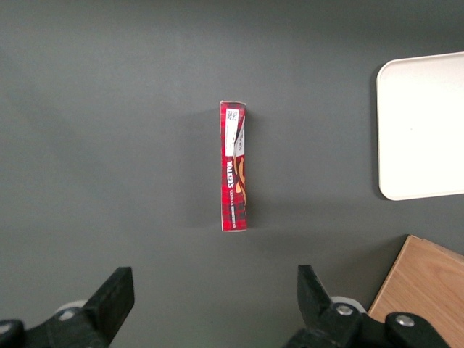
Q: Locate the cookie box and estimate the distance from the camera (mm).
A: (232,167), 446mm
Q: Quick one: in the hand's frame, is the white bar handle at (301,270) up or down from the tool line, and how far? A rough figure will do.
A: no white bar handle in view
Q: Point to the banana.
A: not in the image
